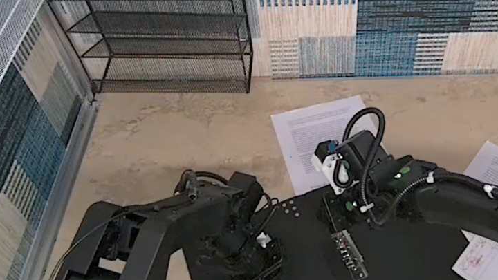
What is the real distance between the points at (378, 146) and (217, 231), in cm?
25.9
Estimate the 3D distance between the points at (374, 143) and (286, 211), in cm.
31.3
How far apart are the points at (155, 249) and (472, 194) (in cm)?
36.0
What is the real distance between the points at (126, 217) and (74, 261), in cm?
6.5
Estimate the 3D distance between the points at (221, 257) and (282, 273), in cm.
10.0
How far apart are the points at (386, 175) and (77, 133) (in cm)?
79.7
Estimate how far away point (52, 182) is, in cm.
111.4
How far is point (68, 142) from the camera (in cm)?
118.6
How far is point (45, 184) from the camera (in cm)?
108.8
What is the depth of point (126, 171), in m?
1.08
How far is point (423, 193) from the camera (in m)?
0.67
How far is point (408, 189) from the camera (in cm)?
68.7
